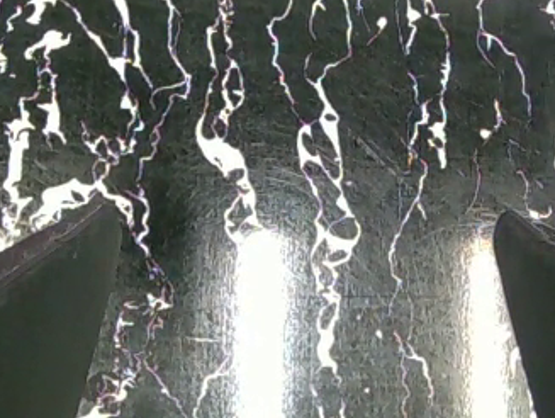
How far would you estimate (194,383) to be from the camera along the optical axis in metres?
0.342

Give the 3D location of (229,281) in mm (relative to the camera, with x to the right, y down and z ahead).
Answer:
(-24, 36, 348)

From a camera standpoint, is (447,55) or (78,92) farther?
(447,55)

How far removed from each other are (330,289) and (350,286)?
0.46 inches

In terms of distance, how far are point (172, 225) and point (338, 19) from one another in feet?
0.482

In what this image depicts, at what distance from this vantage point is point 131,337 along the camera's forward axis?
336 mm

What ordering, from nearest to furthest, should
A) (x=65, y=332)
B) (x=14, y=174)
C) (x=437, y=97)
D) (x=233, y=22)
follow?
1. (x=65, y=332)
2. (x=14, y=174)
3. (x=233, y=22)
4. (x=437, y=97)

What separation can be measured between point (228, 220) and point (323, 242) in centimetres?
5.3

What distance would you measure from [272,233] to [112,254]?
7.99 inches

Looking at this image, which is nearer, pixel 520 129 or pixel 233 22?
pixel 233 22

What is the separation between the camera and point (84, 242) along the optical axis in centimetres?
13.2

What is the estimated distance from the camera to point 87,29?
33.5 centimetres

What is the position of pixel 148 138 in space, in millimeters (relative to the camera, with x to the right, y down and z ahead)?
(-66, -37, 340)

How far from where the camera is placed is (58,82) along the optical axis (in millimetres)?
331

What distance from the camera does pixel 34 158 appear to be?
328mm

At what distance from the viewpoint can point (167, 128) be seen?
34.3 cm

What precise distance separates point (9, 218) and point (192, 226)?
87mm

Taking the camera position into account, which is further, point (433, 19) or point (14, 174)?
point (433, 19)

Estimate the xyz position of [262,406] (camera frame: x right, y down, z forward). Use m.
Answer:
(-0.007, 0.100, 0.350)

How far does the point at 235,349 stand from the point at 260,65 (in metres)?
0.149

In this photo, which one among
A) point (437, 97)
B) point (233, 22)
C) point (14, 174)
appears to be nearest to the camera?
point (14, 174)

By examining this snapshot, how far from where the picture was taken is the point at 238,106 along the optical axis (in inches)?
13.86

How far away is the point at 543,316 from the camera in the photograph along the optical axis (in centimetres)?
12.2
